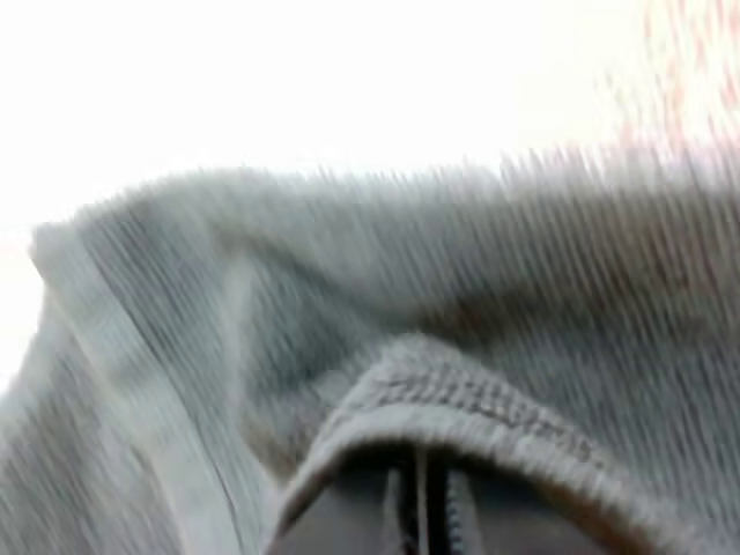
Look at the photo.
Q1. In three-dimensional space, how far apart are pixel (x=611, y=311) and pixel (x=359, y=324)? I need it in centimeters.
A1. I get 4.8 centimetres.

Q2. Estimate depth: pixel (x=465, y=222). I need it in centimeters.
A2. Its depth is about 13.6 centimetres.

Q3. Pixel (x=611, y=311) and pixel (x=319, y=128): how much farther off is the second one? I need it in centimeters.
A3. Pixel (x=319, y=128) is 2.1 centimetres farther back.

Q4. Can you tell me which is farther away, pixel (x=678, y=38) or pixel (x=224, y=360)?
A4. My answer is pixel (x=224, y=360).

